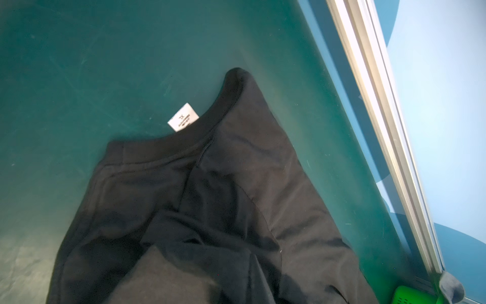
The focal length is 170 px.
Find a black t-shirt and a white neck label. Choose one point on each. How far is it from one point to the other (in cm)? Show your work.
Black t-shirt: at (210, 210), depth ≈ 20.0 cm
White neck label: at (182, 117), depth ≈ 18.7 cm
Offset in the image plane ≈ 10.4 cm
Depth offset = 20.0 - 18.7 = 1.3 cm
Distance = √(offset in the image plane² + depth offset²) = √(10.4² + 1.3²) = 10.5 cm
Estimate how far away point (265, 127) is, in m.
0.22
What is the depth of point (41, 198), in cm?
13.7
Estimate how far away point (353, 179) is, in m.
0.37
